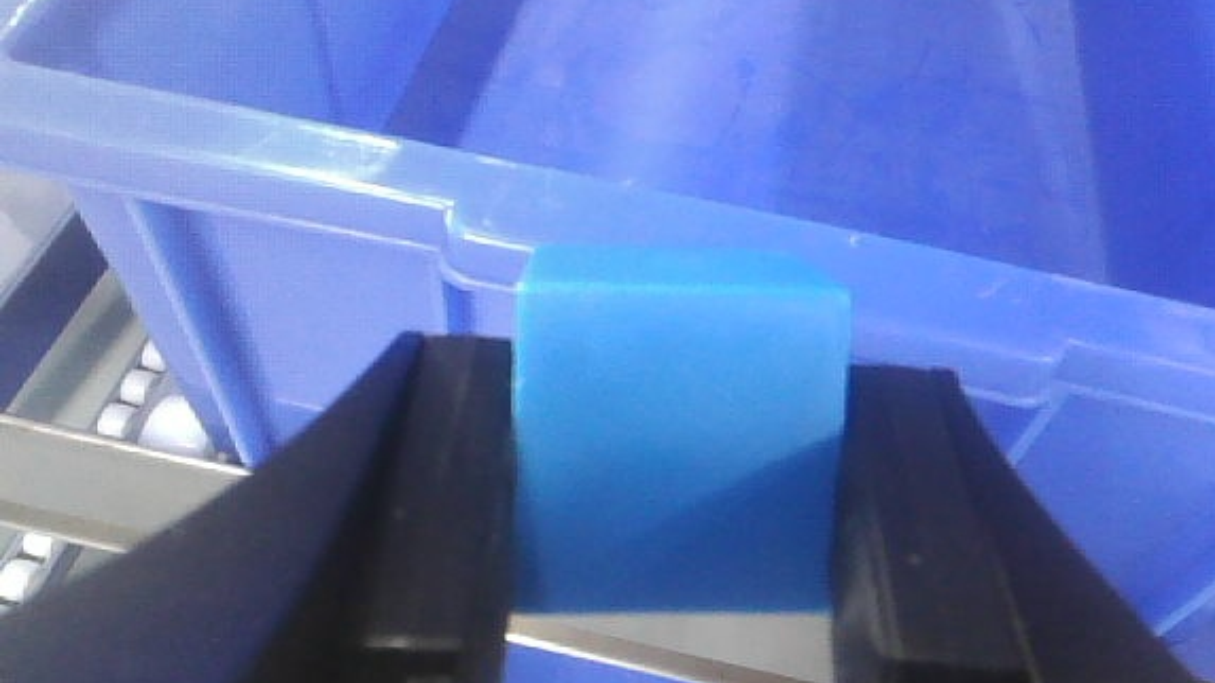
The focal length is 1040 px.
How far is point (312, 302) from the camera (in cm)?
25.8
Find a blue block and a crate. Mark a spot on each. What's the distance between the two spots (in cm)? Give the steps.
Blue block: pixel (675, 374), depth ≈ 10.2 cm
Crate: pixel (978, 26), depth ≈ 54.2 cm
Difference in the image plane ≈ 19.7 cm
Depth difference = 54.2 − 10.2 = 44.0 cm
Distance = √(difference in the image plane² + depth difference²) = √(19.7² + 44.0²) = 48.2 cm
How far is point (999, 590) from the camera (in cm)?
7.9
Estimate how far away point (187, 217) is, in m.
0.240
